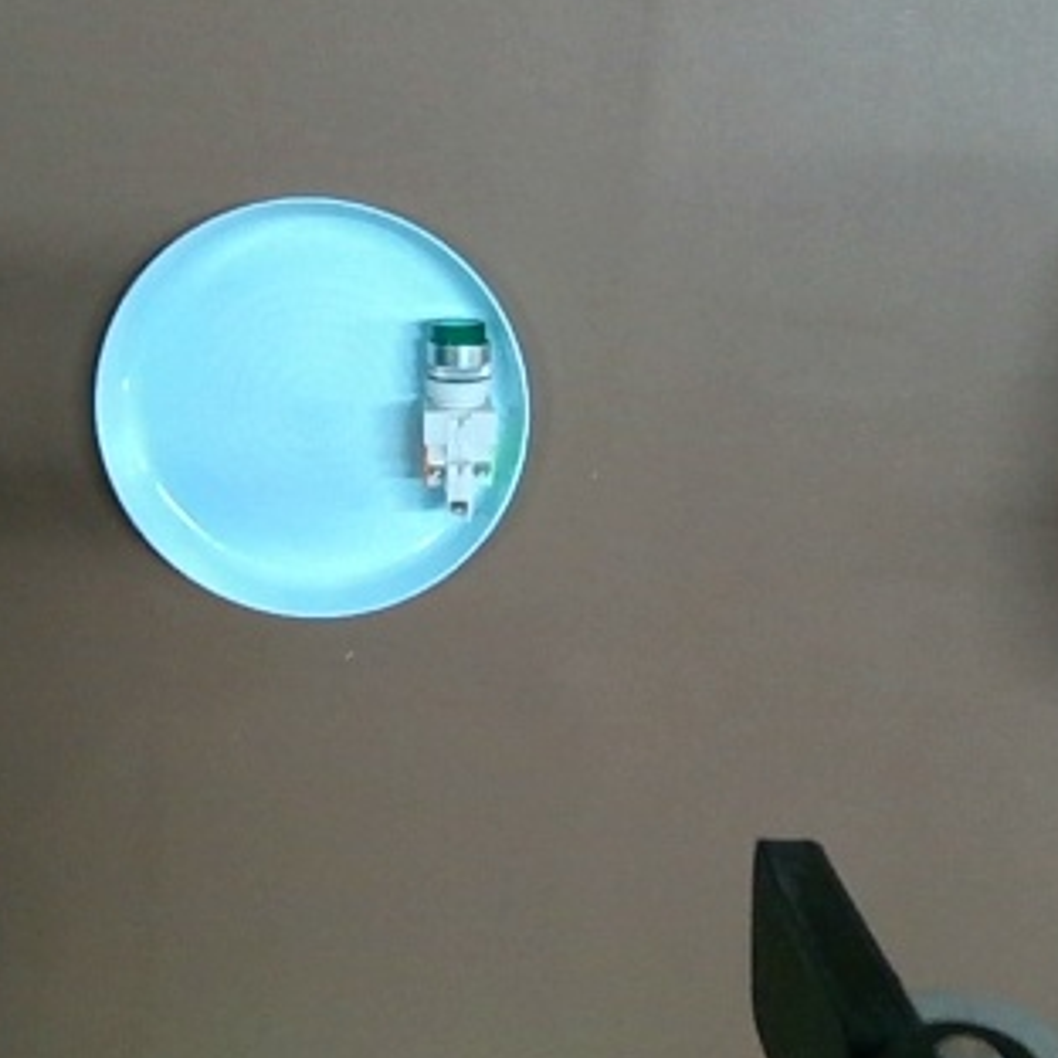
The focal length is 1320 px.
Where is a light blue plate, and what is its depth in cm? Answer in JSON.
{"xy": [259, 364], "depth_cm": 57.1}
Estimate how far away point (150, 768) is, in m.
0.618
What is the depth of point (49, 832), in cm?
62.6
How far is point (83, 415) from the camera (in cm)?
57.9
